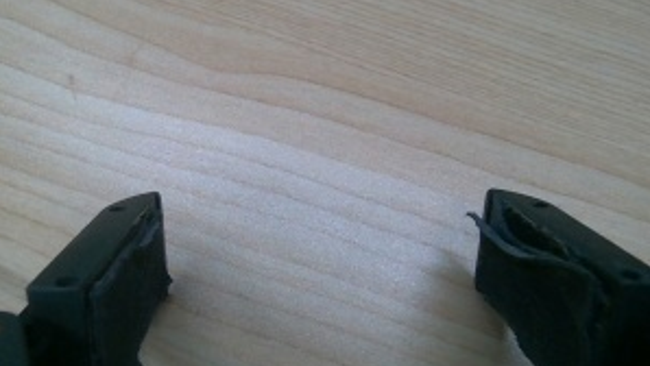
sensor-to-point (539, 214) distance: 8.6 centimetres.
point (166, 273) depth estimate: 10.3 centimetres.
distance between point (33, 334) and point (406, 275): 7.6 centimetres.
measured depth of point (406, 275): 10.9 centimetres.
